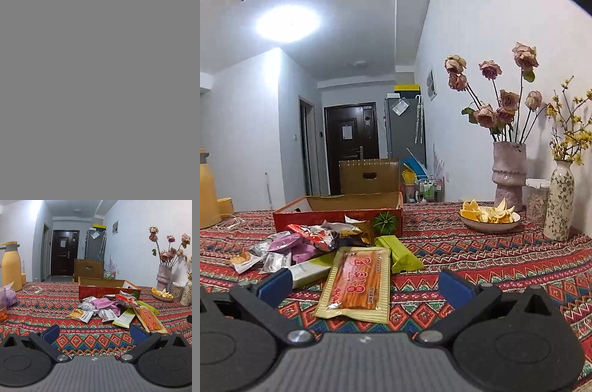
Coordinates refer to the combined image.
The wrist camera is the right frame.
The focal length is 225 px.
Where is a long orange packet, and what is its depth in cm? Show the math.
Position in the image: (354, 283)
Opposite edges: (326, 280), (390, 285)
Apparent size = √((390 - 326)² + (285 - 280)²) = 64 px
True size ≈ 9.6 cm
Distance from the camera = focal length × true size / apparent size = 225 × 9.6 / 64 = 33.8 cm
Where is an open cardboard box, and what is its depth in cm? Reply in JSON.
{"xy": [335, 215], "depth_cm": 52.8}
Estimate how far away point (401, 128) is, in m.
3.04
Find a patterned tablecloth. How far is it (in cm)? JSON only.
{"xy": [501, 271], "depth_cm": 32.1}
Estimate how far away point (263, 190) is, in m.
2.98
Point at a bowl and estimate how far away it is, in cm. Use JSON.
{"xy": [489, 217], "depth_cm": 49.6}
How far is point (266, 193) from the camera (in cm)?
298.7
